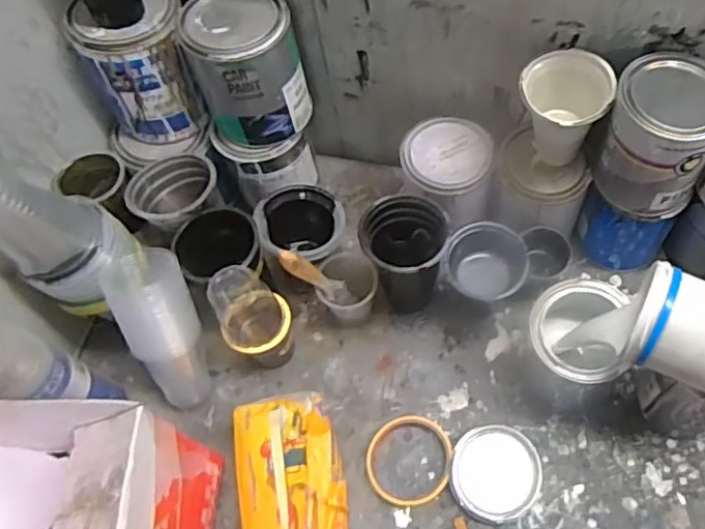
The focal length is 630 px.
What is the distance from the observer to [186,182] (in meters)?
0.765

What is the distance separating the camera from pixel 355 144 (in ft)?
2.860

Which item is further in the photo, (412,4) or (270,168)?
(270,168)

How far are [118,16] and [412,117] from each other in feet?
1.092

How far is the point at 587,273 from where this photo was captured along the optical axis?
2.485 feet

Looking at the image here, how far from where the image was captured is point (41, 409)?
1.891 feet

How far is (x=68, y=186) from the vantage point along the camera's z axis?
72.5 cm

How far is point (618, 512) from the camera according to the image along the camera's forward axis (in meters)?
0.628

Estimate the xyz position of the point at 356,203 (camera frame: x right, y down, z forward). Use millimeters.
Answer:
(11, -81, 846)

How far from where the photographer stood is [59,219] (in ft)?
2.062

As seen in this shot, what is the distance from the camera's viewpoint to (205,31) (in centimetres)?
64.6

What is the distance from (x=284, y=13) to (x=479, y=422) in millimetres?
476

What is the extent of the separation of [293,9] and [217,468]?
19.10 inches

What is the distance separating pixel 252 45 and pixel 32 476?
1.535 ft

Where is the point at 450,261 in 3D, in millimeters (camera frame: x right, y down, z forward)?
(111, -4, 682)

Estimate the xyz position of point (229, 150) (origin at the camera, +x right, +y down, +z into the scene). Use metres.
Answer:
(-0.131, -0.128, 0.743)

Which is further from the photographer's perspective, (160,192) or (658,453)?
(160,192)

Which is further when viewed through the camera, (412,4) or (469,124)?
(469,124)

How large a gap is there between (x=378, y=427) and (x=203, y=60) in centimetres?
42.2

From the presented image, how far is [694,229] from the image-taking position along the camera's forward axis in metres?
0.674

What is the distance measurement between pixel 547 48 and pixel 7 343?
56.9 centimetres
